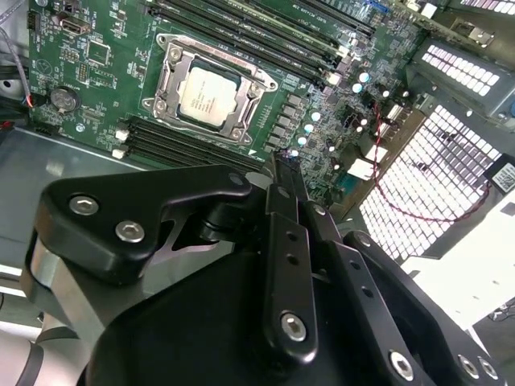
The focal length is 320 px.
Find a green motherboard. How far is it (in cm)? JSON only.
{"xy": [159, 84], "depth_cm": 26.3}
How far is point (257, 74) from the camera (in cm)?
26.1
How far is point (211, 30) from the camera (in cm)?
24.1
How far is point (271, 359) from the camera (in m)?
0.06
